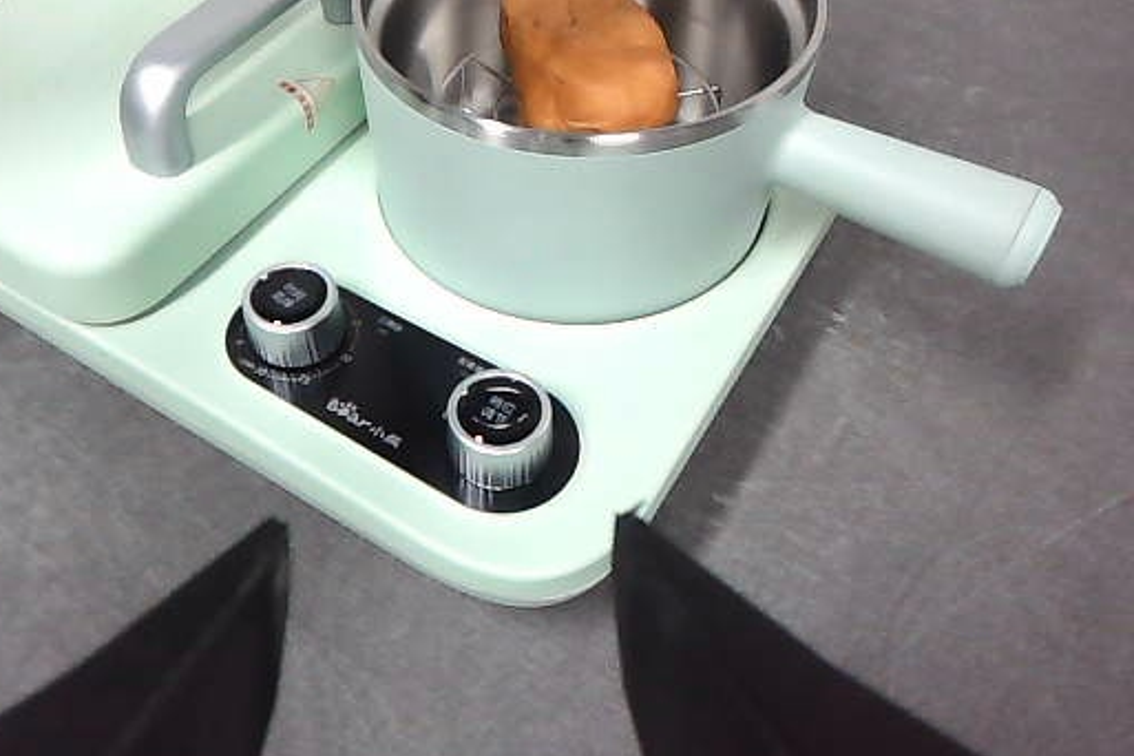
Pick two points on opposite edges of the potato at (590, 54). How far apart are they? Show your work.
Actual span ~ 5.8 cm
Opposite edges: (505, 54), (673, 54)
Span in the image = 673 - 505 = 168 px
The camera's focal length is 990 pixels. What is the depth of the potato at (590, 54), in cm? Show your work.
Depth = focal length * actual span / span in the image = 990 * 5.8 / 168 = 34.2 cm
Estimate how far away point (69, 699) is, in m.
0.081
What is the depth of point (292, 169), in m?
0.399
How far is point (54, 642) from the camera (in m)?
0.343
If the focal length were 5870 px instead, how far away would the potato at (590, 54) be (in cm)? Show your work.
Depth = focal length * actual span / span in the image = 5870 * 5.8 / 168 = 202.7 cm
